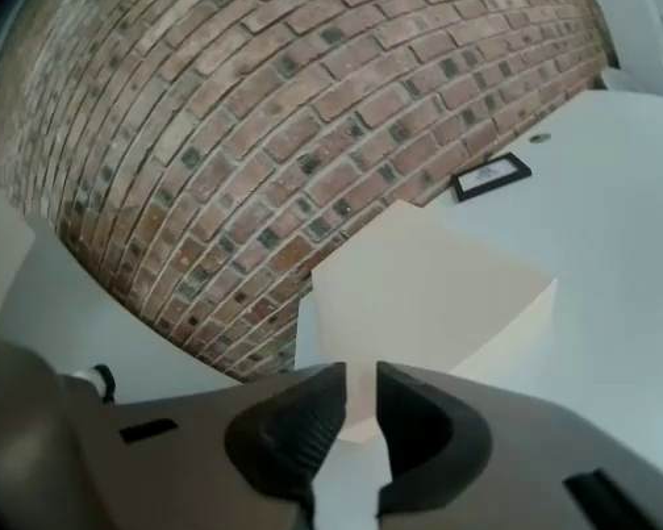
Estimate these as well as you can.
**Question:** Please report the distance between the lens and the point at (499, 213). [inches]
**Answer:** I'd say 10.3 inches.

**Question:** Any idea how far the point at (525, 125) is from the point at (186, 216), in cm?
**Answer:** 89.5 centimeters or so.

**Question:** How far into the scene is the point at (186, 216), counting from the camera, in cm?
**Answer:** Estimated at 40.5 centimeters.

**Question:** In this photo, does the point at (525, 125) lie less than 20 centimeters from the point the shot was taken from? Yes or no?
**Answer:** no

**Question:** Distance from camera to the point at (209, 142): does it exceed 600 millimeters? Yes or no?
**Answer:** no

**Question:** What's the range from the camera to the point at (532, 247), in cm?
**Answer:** Around 18.9 centimeters.

